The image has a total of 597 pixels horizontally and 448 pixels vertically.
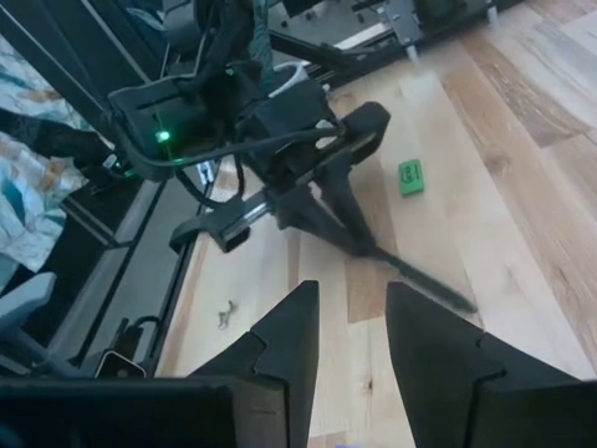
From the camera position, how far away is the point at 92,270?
2.392m

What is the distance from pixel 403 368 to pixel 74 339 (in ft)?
7.810

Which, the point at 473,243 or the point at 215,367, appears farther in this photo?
the point at 473,243

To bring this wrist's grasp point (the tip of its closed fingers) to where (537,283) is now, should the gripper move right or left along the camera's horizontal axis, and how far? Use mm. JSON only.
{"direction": "right", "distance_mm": 135}

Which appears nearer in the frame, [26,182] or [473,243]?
[473,243]

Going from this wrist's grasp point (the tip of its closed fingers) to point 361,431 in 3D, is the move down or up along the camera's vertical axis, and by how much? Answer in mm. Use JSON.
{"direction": "down", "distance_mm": 104}

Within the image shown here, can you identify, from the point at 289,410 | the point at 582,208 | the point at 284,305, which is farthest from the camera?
the point at 582,208

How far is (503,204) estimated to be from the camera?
30.0cm

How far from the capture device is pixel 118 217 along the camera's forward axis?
2704mm

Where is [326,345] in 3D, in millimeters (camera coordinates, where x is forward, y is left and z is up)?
(292, -21, -88)

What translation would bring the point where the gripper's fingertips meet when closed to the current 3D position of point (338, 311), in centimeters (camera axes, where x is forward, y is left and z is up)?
(19.9, -1.6, -4.8)

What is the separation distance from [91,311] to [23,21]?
73.14 inches

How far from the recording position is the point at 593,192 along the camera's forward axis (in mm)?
269

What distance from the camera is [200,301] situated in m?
0.399

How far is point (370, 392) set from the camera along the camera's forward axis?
0.250 meters

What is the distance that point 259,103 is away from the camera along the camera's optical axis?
310 mm

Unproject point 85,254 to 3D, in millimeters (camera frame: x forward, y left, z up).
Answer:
(2373, 1229, -176)

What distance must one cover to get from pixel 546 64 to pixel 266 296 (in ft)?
1.175

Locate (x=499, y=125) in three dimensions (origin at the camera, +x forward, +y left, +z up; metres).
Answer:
(0.366, -0.186, 0.091)

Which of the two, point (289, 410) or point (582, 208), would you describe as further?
point (582, 208)

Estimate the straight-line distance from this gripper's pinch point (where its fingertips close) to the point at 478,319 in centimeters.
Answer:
17.6

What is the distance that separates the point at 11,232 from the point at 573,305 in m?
2.320

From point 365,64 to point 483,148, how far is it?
28.1 cm

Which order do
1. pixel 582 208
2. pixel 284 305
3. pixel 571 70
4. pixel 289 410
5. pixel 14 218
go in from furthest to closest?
pixel 14 218
pixel 571 70
pixel 582 208
pixel 284 305
pixel 289 410

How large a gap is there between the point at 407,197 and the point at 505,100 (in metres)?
0.145

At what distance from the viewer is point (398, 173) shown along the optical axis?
37.8 centimetres

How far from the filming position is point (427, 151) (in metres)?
0.389
